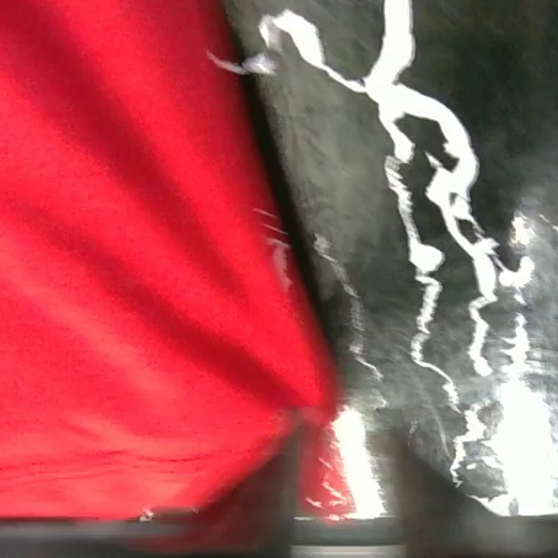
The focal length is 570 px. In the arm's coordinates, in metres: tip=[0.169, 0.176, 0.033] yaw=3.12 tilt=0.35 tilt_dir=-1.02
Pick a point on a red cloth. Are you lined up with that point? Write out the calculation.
Red cloth: pixel (99, 348)
Where the gripper would land: (363, 368)
Error right in the picture ≈ -0.074 m
Error up in the picture ≈ 0.008 m
Picture right, in the arm's axes = (cos(yaw), sin(yaw)) = (cos(3.12), sin(3.12)) = (-1.000, 0.022)
Picture up, in the arm's axes = (-sin(yaw), cos(yaw)) = (-0.022, -1.000)
Move = error right · picture right + error up · picture up = -0.074 · (-1.000, 0.022) + 0.008 · (-0.022, -1.000) = (0.074, -0.010) m
Goal = tip + move = (0.169, 0.176) + (0.074, -0.010) = (0.243, 0.166) m
Distance to move = √(0.074² + (-0.010)²) = 0.075 m
Lined up (within 0.02 m)? 0.075 ≥ 0.02, so no
